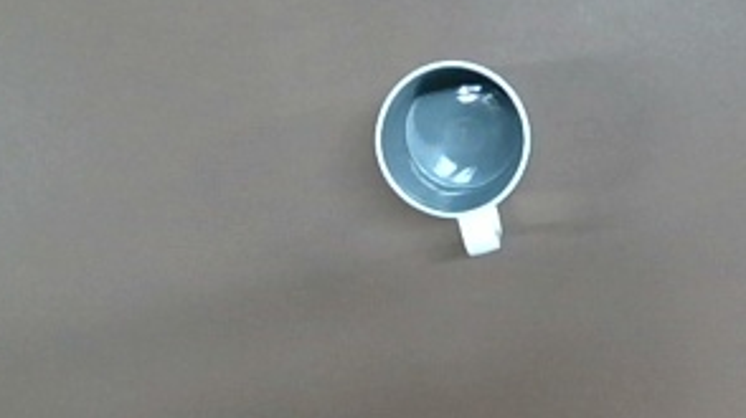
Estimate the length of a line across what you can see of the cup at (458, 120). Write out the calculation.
Actual span ≈ 8.8 cm
Endpoints: (428, 213), (477, 67)
Span in pixels = √((477 − 428)² + (213 − 67)²) = 154 px
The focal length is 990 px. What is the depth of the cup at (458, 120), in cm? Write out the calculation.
Depth = focal length × actual span / span in pixels = 990 × 8.8 / 154 = 56.6 cm
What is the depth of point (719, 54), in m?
0.567
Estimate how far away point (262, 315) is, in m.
0.608
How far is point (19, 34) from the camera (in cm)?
58.4
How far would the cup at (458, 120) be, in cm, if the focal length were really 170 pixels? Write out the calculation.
Depth = focal length × actual span / span in pixels = 170 × 8.8 / 154 = 9.7 cm
